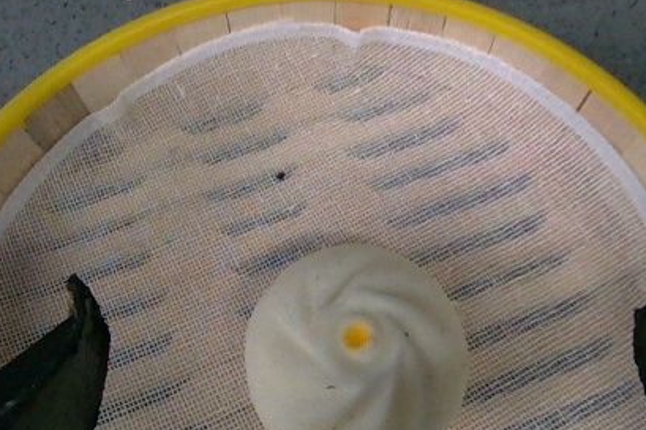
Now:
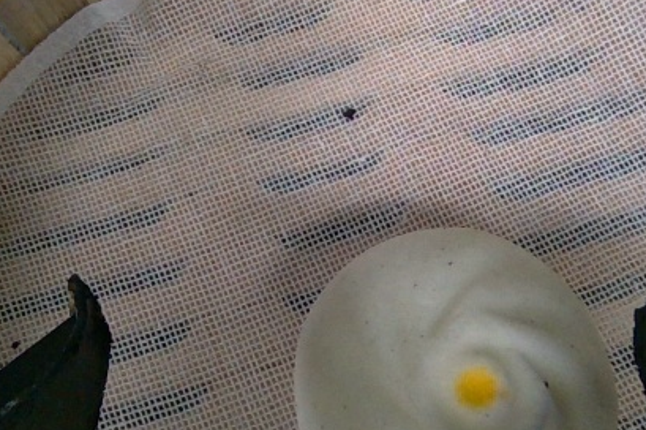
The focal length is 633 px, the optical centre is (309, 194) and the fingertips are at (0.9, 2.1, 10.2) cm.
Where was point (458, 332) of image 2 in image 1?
[343, 302]
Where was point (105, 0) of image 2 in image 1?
[101, 110]
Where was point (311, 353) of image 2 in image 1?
[254, 334]
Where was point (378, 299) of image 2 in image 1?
[294, 291]
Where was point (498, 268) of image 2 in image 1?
[374, 263]
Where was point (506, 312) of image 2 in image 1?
[377, 288]
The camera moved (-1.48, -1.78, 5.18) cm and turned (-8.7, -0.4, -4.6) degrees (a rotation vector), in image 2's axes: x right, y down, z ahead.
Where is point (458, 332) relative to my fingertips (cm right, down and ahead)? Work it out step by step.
In image 1: (343, 302)
Lens distortion: small
Corrected for the turn = (343, 302) rotated by (8.7, 0.4, 4.6) degrees = (342, 207)
Parallax in y = 207 - 332 = -125 px
Pixels from centre = 207 - 194 = 13 px
Depth = (focal length · move down - pixels from centre · move ahead) / parallax = (633 · (-1.78) - 13 · 5.18) / (-125) = (-1126.74 - 67.34) / (-125) = -1194.08 / (-125) = 9.6 cm
Right of the camera = (x - centre x) · depth / focal length = (458 - 309) · 9.6 / 633 = 2.3 cm
Down from the camera = (y - centre y) · depth / focal length = (332 - 194) · 9.6 / 633 = 2.1 cm
Offset = (right, down, depth) - fingertips = (2.3, 2.1, 9.6) - (0.9, 2.1, 10.2) = (1.4, 0.0, -0.6) cm
Between the fingers? yes
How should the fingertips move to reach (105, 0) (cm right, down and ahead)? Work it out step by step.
In image 1: (101, 110)
Lens distortion: small
Corrected for the turn = (101, 110) rotated by (8.7, 0.4, 4.6) degrees = (110, -7)
Parallax in y = -7 - 0 = -7 px, too small to triangulate
Depth by eye ≈ 13.5 cm
Right of the camera = (x - centre x) · depth / focal length = (105 - 309) · 13.5 / 633 = -4.4 cm
Down from the camera = (y - centre y) · depth / focal length = (0 - 194) · 13.5 / 633 = -4.1 cm
Offset = (right, down, depth) - fingertips = (-4.4, -4.1, 13.5) - (0.9, 2.1, 10.2) = (-5.3, -6.2, 3.3) cm
Between the fingers? no
